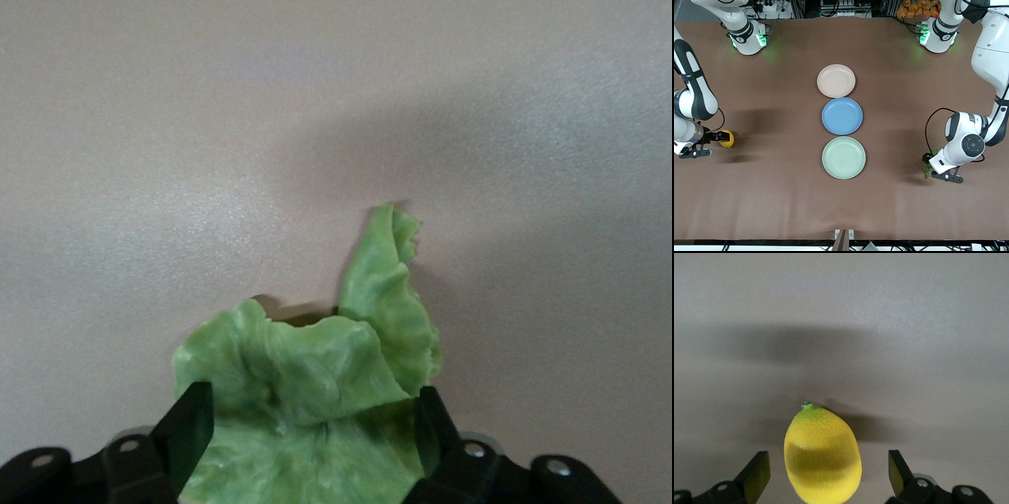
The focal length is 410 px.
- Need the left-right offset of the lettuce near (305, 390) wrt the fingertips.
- Left by 1 millimeter.
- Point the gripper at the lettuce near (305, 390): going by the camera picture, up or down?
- Up.
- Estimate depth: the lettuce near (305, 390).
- Roughly 140 millimeters.
